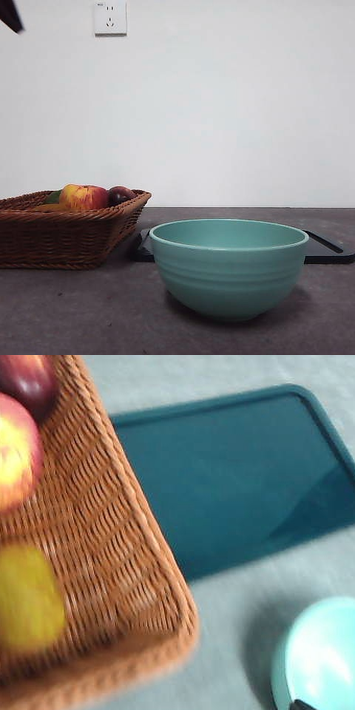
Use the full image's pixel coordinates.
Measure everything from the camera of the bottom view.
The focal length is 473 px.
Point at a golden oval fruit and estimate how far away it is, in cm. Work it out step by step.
Pixel: (20, 599)
Edge pixels: (1, 548), (39, 652)
Apparent size = √((39 − 1)² + (652 − 548)²) = 111 px
Physical size ≈ 6.9 cm
Depth = focal length × physical size / apparent size = 473 × 6.9 / 111 = 29.4 cm
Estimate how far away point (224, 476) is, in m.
0.433
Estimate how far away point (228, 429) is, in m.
0.455
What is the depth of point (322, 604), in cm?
35.8
